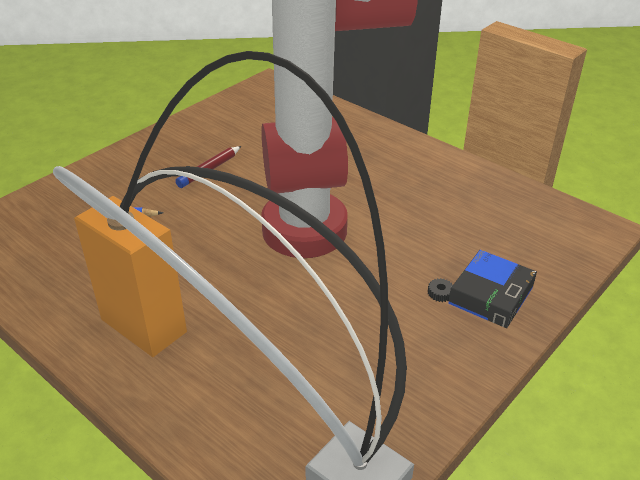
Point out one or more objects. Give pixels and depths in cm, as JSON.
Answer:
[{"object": "gear", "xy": [439, 290], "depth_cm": 87.4}, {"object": "marker", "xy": [210, 163], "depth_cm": 107.9}]

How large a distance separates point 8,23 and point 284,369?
11.499 feet

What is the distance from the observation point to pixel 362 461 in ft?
2.173

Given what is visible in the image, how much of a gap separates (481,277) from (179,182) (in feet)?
1.485

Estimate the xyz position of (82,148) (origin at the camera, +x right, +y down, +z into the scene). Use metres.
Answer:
(-0.944, -0.364, 2.885)

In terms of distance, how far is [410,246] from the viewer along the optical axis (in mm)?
955

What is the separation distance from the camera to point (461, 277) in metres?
0.868

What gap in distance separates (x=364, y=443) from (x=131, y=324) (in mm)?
298

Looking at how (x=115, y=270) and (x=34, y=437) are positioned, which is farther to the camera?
(x=34, y=437)

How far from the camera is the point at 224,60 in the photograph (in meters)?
0.575

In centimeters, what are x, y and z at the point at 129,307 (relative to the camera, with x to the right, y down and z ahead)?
(-20.3, 7.2, 77.5)

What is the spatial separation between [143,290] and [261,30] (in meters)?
3.135

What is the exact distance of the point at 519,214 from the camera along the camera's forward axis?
1.009 m

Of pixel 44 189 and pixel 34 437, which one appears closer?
pixel 44 189

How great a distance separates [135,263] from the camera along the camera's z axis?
0.718 metres

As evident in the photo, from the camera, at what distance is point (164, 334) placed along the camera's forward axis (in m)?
0.802

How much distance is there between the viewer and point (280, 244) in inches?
36.49

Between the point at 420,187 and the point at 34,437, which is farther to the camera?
the point at 34,437
